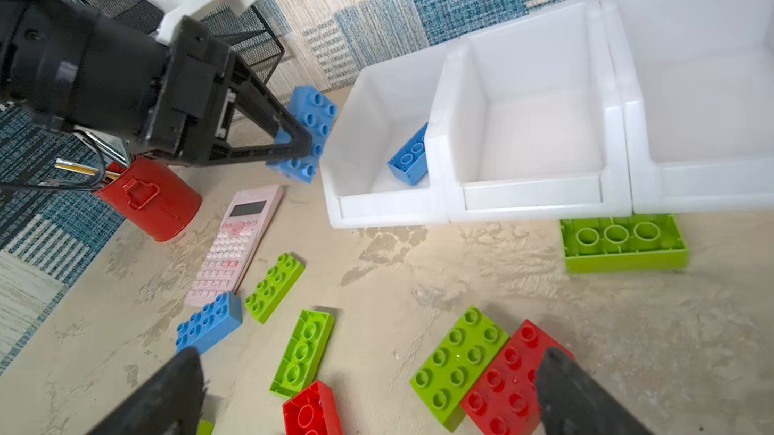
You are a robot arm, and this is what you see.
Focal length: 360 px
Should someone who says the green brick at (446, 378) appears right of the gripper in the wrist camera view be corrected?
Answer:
No
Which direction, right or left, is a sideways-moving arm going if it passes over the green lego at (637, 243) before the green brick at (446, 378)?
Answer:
Left
